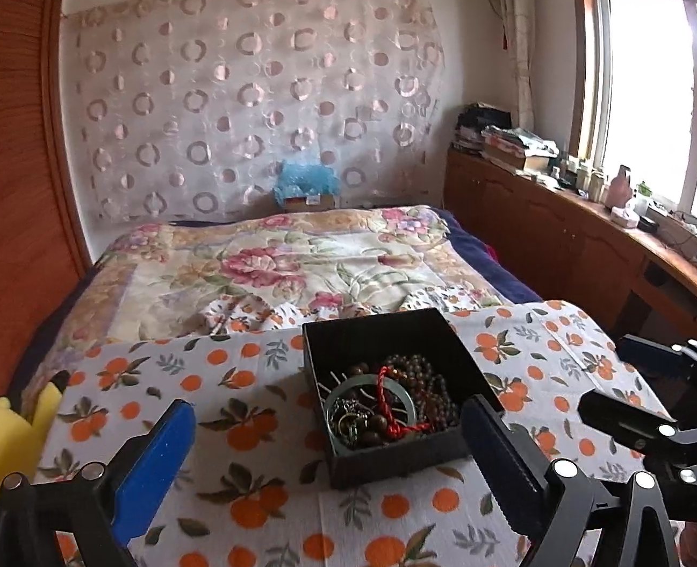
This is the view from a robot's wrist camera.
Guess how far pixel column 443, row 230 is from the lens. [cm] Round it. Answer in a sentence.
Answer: From the lens, pixel column 443, row 230 is about 136 cm away.
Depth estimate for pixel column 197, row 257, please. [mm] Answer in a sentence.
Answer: The distance from the camera to pixel column 197, row 257 is 1099 mm.
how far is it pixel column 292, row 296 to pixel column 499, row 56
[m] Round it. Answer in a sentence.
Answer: The vector from pixel column 292, row 296 to pixel column 499, row 56 has a length of 2.24 m.
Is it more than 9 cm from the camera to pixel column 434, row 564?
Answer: Yes
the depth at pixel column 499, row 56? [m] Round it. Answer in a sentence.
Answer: The camera sees pixel column 499, row 56 at a depth of 1.76 m.
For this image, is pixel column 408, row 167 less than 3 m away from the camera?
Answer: Yes
